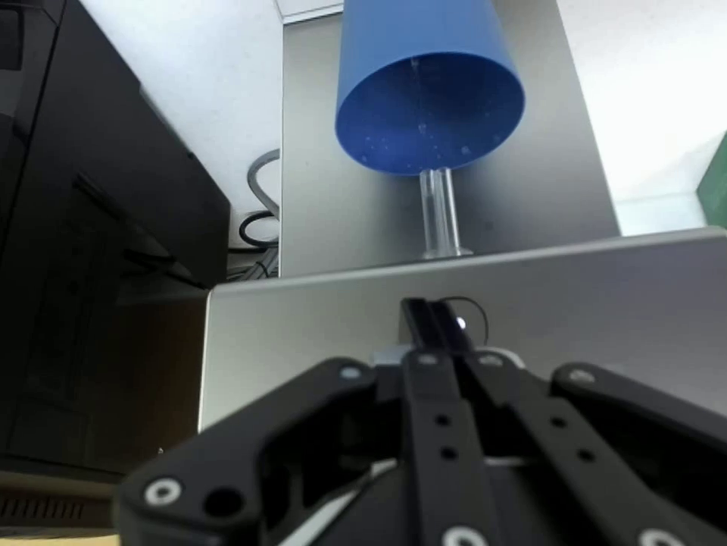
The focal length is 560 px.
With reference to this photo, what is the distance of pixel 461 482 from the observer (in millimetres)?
81

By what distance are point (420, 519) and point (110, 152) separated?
0.395 meters

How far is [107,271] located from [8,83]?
13.0 centimetres

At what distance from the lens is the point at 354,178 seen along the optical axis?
327 mm

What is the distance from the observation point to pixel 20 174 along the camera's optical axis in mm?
305

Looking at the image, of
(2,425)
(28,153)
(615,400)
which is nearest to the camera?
(615,400)

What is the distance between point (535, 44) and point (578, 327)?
226 millimetres

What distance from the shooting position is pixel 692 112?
1.750 feet

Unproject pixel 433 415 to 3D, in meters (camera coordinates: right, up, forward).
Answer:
(0.012, -0.025, 0.100)

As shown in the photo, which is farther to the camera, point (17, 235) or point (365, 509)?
point (17, 235)

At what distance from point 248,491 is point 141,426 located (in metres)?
0.359

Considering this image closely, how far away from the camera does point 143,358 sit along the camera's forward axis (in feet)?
1.362

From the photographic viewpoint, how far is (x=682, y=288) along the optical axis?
18.1cm

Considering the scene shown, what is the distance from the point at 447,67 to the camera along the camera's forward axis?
292mm

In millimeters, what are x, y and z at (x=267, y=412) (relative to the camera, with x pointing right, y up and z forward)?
(-18, -26, 104)

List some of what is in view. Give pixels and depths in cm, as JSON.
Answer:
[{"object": "spout", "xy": [441, 217], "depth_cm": 24.3}]

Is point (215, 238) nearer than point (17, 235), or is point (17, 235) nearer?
point (17, 235)

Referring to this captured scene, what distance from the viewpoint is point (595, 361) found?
17.6 cm
